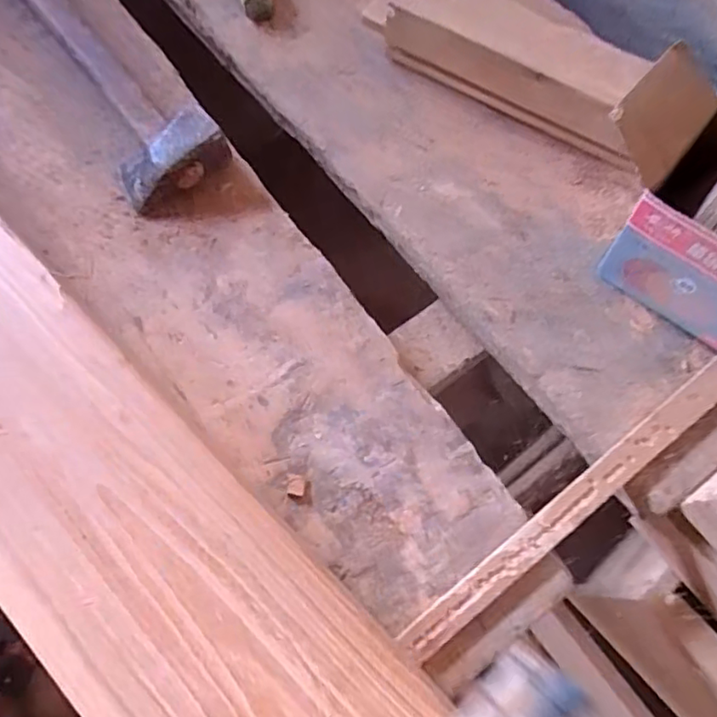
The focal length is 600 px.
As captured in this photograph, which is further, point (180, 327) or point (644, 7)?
point (644, 7)

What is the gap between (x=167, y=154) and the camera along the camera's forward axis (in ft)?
1.683

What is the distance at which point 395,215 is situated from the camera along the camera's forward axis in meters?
0.528

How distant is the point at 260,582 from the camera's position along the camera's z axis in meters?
0.333

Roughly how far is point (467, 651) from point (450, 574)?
0.049 m

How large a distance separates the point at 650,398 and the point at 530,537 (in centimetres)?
14.6

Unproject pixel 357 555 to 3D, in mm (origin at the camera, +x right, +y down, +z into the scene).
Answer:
(0, 139, 423)

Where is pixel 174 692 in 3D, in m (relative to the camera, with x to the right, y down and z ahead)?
(-0.096, 0.176, 0.316)

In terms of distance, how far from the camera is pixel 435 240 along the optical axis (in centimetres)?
51.2

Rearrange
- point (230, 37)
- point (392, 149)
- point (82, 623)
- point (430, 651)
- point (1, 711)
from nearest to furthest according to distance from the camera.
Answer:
point (82, 623)
point (430, 651)
point (392, 149)
point (230, 37)
point (1, 711)

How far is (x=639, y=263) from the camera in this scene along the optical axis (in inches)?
17.74

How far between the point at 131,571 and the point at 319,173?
29.21 inches

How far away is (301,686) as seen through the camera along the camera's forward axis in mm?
314

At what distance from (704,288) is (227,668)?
39.6cm

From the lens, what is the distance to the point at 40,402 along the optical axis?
0.374 meters

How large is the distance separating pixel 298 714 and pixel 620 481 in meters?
0.266

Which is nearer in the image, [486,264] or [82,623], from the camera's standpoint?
[82,623]

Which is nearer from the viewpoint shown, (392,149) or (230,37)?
(392,149)

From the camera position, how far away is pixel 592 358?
47.1 centimetres

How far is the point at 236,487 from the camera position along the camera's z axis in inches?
13.79

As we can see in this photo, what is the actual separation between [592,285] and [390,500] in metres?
0.245

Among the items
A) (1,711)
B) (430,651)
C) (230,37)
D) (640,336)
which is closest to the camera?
(430,651)

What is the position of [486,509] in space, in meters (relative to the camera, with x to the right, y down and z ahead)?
(0.092, 0.108, 0.429)
